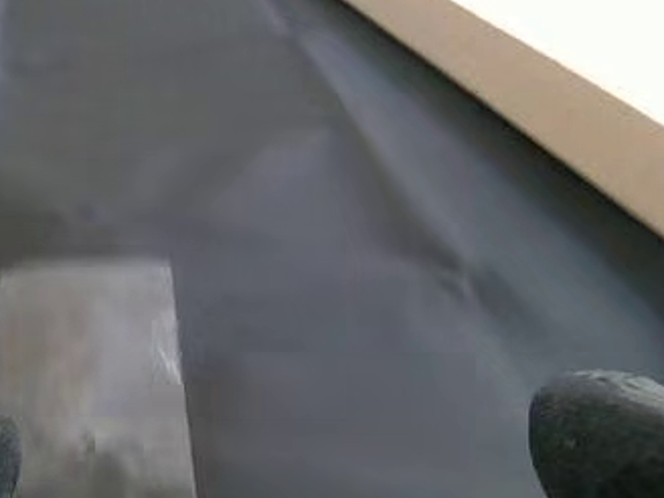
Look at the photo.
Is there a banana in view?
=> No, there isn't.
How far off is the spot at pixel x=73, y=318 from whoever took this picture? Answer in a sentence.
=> The camera is 24.5 cm from the spot at pixel x=73, y=318.
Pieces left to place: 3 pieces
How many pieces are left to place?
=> 3 pieces
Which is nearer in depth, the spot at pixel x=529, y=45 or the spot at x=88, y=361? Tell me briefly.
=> the spot at x=88, y=361
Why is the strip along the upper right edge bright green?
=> It isn't green; the strip at the upper right is tan.
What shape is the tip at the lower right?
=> The tip at the lower right is rounded.
